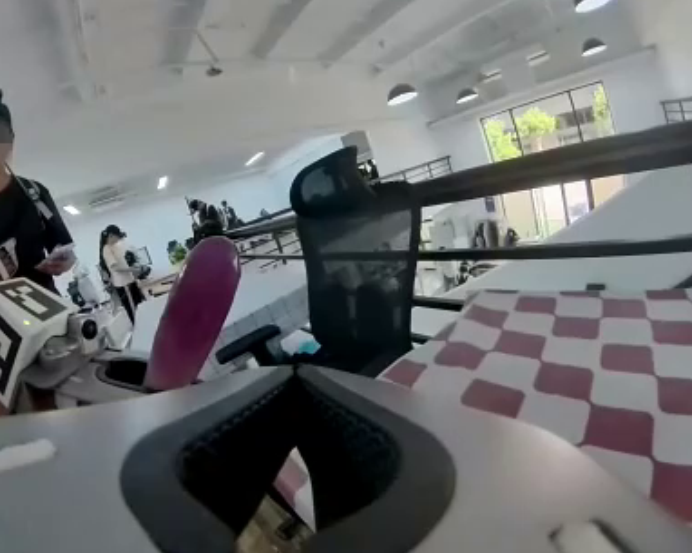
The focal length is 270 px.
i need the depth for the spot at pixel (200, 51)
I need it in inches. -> about 105.6 in
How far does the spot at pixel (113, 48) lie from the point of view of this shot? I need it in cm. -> about 179.9 cm
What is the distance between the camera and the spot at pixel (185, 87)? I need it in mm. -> about 3144 mm
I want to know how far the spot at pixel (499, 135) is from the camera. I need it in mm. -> about 5236 mm
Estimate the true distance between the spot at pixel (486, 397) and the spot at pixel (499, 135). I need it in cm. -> about 660.6 cm
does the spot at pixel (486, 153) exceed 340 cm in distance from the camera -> yes
